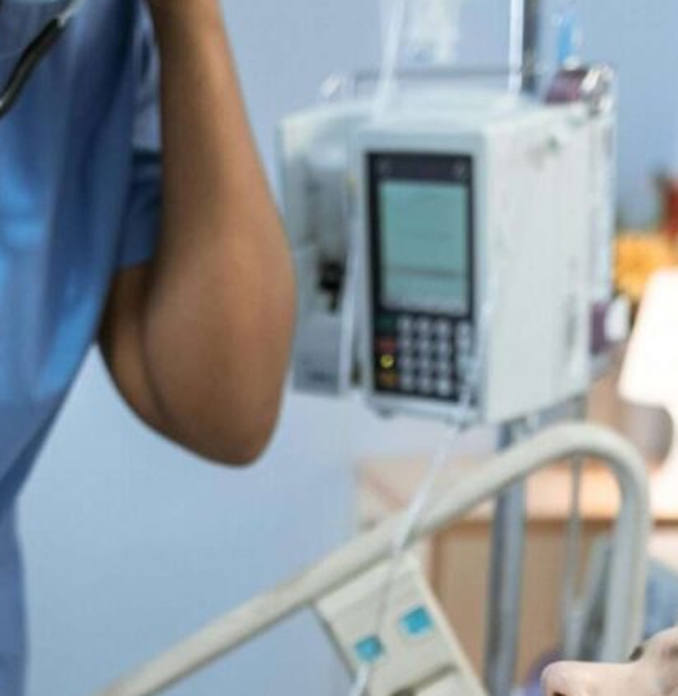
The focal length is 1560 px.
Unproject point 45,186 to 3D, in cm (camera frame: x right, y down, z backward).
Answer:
(-23, -13, -124)

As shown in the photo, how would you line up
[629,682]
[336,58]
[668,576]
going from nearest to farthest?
1. [629,682]
2. [668,576]
3. [336,58]

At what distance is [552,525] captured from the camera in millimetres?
2221

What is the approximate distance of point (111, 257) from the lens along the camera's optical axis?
1.31 m

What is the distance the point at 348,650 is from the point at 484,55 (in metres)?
1.43

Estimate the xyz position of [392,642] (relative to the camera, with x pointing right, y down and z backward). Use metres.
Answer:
(0.05, 0.26, -1.36)

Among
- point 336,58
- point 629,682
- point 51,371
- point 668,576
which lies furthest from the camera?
point 336,58

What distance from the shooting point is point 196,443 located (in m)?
1.35

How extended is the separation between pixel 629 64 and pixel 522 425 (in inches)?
54.2

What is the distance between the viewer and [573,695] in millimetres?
1022

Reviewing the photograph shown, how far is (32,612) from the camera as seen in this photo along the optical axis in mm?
2470

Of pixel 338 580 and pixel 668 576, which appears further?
pixel 668 576

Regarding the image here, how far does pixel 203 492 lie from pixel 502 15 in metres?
0.90

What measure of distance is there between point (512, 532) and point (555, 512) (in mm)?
733

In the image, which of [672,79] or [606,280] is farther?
[672,79]

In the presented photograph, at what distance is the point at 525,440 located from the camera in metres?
1.41

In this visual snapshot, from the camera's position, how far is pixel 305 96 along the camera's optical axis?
2.44 meters

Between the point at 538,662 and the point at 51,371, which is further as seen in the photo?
the point at 538,662

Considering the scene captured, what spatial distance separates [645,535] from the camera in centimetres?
140

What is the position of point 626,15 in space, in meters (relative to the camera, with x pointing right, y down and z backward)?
(0.48, -0.56, -2.71)

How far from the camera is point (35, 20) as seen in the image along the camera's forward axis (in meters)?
1.26

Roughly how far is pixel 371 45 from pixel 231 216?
1.25 meters

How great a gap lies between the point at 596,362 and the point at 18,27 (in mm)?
596
